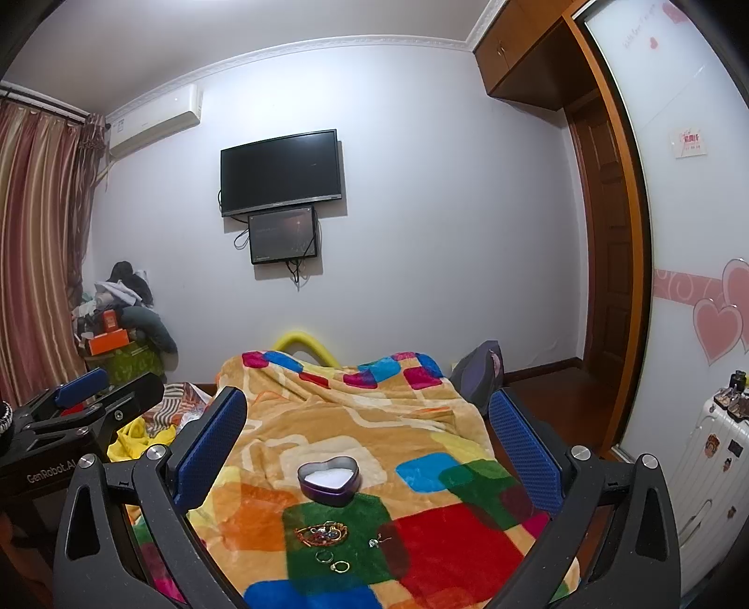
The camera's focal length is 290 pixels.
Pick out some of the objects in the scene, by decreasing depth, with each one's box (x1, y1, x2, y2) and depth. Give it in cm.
small black monitor: [248, 206, 317, 265], 153.2 cm
gray backpack: [449, 340, 504, 416], 151.2 cm
black flat-screen television: [220, 130, 342, 216], 147.3 cm
heart-shaped tin box: [298, 456, 361, 507], 40.0 cm
colorful patchwork blanket: [189, 351, 548, 609], 30.1 cm
ring: [315, 549, 334, 564], 25.6 cm

